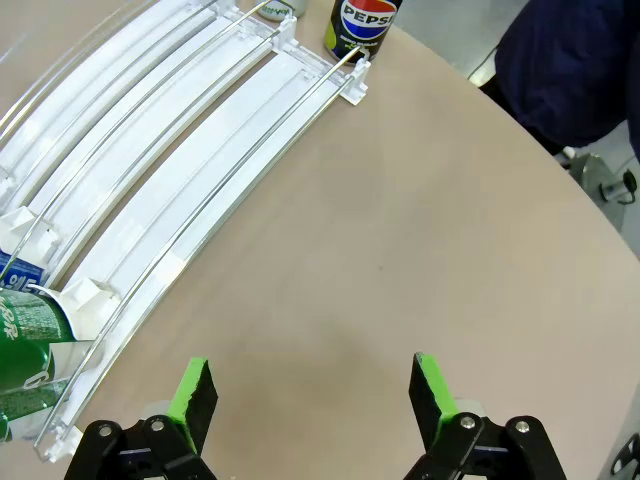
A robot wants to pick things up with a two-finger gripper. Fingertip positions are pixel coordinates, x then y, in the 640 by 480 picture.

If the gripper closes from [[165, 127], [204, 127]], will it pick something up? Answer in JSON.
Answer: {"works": true}

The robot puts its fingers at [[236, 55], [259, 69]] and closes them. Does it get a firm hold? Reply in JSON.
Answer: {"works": false, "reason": "misses"}

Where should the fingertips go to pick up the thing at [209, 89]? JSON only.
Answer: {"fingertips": [[172, 111], [206, 132]]}

